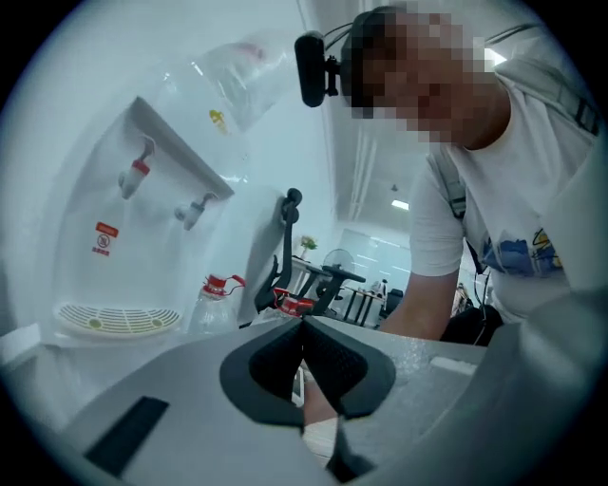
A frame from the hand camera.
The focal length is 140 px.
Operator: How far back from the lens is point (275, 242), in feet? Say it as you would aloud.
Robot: Four feet
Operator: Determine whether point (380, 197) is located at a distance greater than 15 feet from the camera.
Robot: No
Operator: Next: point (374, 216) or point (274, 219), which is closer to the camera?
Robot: Point (274, 219)
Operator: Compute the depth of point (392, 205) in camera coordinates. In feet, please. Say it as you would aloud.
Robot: Eleven feet
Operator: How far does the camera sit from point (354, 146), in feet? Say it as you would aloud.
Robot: Seven feet
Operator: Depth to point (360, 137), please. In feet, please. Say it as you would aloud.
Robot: Six feet
